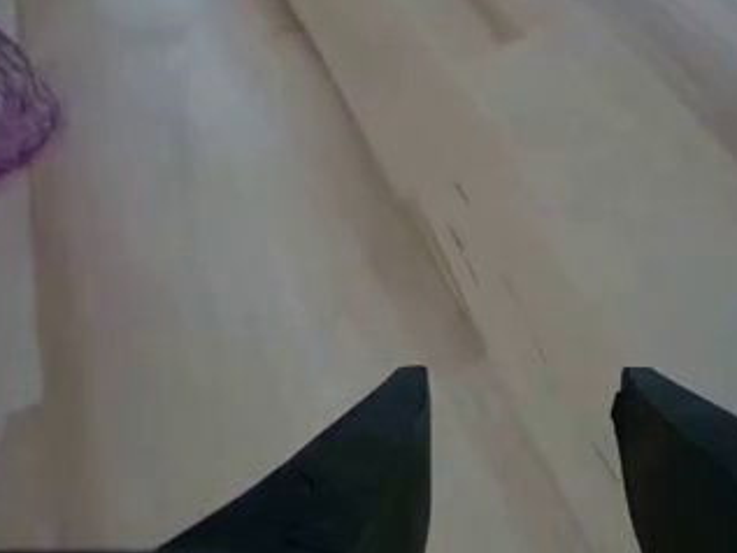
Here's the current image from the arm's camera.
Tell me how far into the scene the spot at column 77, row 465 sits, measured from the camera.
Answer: Approx. 24.6 centimeters.
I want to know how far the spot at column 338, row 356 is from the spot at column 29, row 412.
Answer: Approx. 10.5 centimeters.
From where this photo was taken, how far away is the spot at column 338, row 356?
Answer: Approx. 24.4 centimeters.
